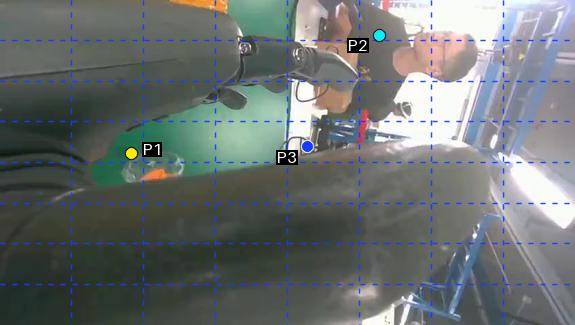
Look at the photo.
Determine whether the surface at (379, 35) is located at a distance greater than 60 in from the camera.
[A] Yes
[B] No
[B]
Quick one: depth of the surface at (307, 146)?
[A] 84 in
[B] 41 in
[B]
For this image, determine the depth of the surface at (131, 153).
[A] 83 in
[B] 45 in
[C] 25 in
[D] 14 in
[D]
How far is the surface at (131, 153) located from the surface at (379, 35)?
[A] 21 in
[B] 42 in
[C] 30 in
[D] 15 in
[B]
